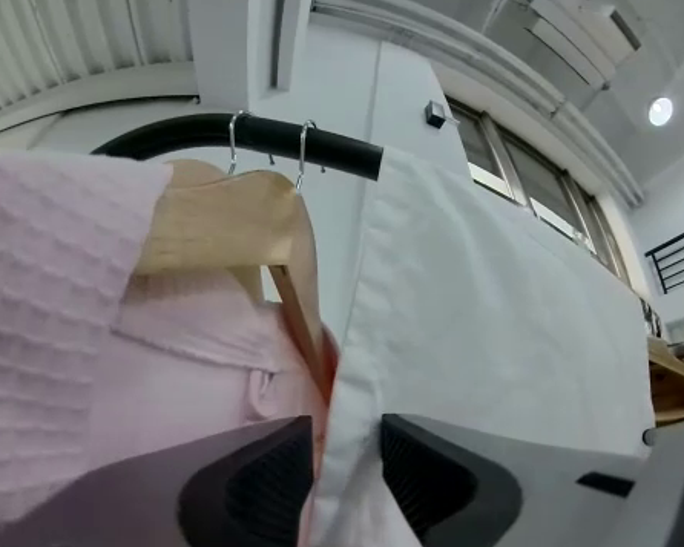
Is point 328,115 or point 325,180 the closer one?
point 325,180

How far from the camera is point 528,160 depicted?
100.63 inches

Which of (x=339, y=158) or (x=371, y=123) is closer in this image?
(x=339, y=158)

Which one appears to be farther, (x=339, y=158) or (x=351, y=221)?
(x=351, y=221)

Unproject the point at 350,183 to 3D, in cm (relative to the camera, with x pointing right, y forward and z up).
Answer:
(2.7, 76.3, 30.4)

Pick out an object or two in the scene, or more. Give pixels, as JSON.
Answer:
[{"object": "wooden hanger", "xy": [230, 213]}]

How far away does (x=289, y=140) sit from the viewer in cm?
15.0

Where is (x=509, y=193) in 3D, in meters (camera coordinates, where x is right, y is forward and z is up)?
(1.472, 1.774, 0.748)

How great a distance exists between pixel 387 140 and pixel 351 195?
41.5 cm

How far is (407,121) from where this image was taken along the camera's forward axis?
1.068 m

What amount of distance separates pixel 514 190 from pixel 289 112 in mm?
1910

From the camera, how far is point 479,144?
2.180 metres

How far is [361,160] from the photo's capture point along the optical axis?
15.6 centimetres

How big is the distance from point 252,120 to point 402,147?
959 millimetres

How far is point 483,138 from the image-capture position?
2.258 meters

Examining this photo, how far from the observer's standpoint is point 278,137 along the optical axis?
149 mm

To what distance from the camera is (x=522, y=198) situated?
1.643m

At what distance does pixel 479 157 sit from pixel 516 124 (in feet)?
4.360
